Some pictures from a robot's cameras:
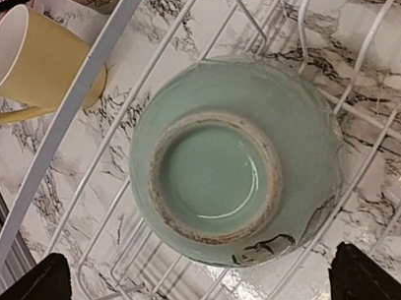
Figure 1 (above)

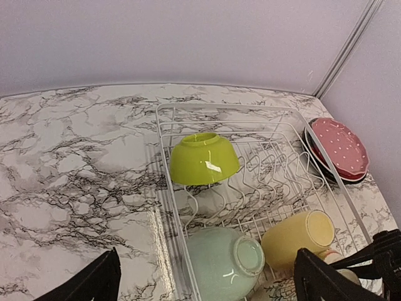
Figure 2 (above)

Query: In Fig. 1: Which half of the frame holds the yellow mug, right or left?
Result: Left.
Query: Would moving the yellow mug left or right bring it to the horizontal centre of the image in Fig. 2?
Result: Left.
